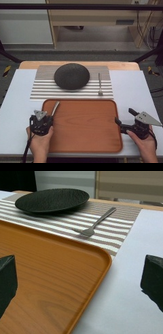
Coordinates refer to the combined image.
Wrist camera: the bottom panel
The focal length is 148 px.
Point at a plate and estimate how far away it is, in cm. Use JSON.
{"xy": [52, 199], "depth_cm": 44.9}
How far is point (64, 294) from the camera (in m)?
0.17
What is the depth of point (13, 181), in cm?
136.7
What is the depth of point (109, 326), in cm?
14.1
